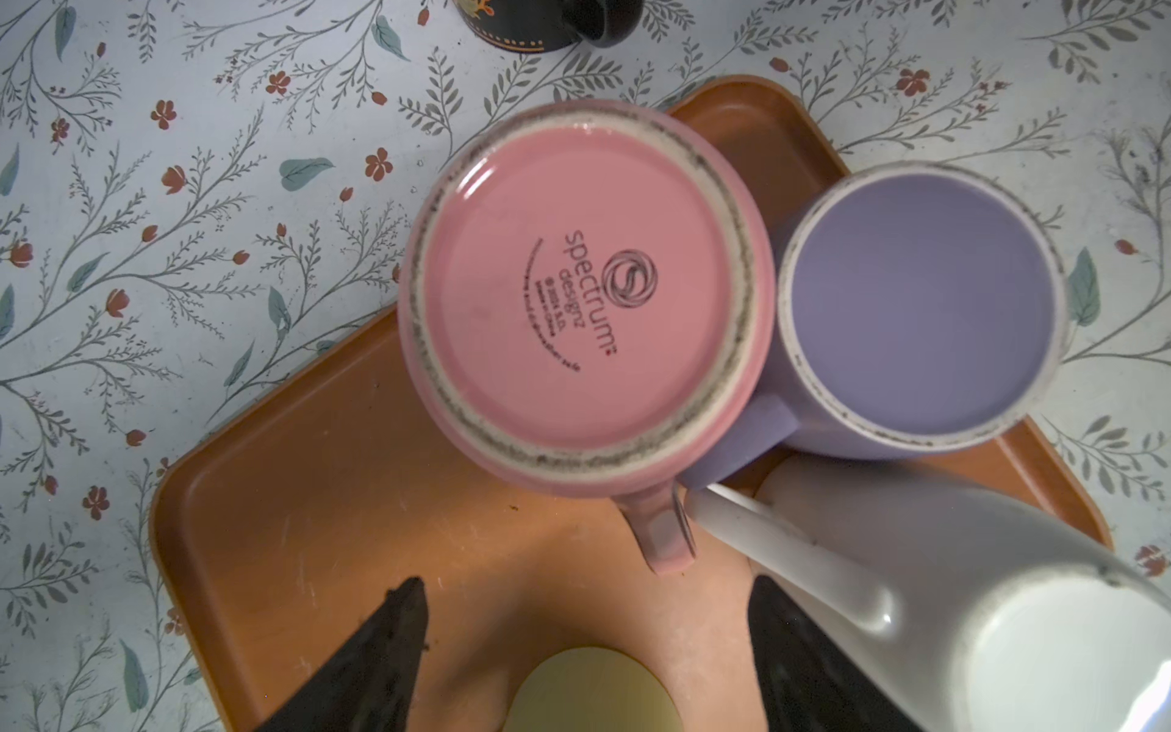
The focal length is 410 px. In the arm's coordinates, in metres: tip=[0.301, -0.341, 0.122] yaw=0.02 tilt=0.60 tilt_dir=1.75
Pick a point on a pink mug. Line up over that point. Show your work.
Pink mug: pixel (586, 297)
Going straight down, the gripper lands at: (605, 508)
Offset right in the picture: about 0.002 m
Offset up in the picture: about 0.065 m
Picture right, in the arm's axes = (cos(yaw), sin(yaw)) = (cos(0.02), sin(0.02)) = (1.000, 0.020)
Picture up, in the arm's axes = (-sin(yaw), cos(yaw)) = (-0.020, 1.000)
Move = offset right * picture right + offset up * picture up = 0.002 * (1.000, 0.020) + 0.065 * (-0.020, 1.000) = (0.001, 0.065) m
New position = tip + move = (0.301, -0.341) + (0.001, 0.065) = (0.302, -0.276) m
Length of the move = sqrt(0.001^2 + 0.065^2) = 0.065 m
Lined up to begin with (within 0.02 m)? 0.065 >= 0.02, so no
